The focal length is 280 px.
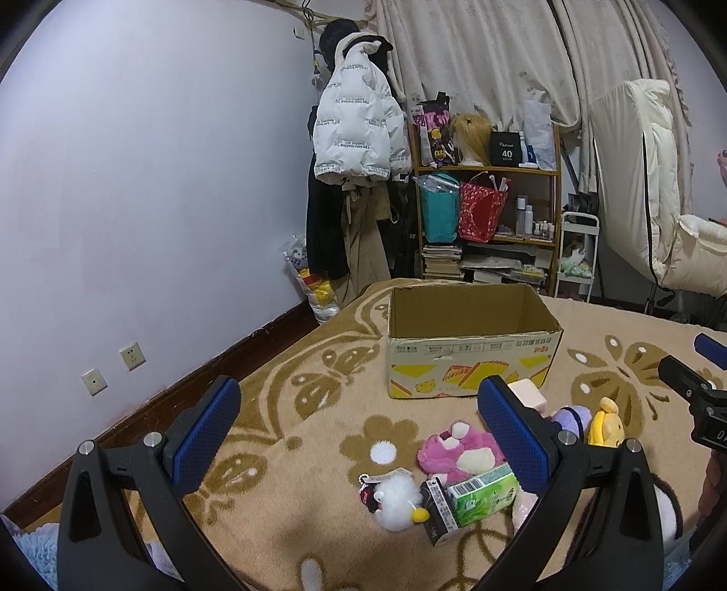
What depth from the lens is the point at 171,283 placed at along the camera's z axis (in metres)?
0.912

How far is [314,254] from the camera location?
1.276 metres

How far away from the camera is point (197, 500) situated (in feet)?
0.757

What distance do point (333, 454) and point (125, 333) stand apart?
94.7 centimetres

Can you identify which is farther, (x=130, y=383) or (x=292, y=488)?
(x=130, y=383)

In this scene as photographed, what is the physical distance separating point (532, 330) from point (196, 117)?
131.1 centimetres

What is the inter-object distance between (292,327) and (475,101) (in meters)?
1.539

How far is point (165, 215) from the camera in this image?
843 mm

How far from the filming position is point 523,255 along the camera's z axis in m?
1.188

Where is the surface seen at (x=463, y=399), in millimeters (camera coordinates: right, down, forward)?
(149, 149, 365)

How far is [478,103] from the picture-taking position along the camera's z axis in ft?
3.511

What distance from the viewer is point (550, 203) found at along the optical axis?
1130mm

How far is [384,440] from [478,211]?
41.23 inches

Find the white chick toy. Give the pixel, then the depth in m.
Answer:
(395,498), 0.208 m

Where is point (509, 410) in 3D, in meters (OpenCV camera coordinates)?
(0.049, 0.038, 0.078)

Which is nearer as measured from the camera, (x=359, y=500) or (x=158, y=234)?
(x=359, y=500)

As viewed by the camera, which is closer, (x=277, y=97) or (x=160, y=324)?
(x=160, y=324)

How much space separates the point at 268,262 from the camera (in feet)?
4.246
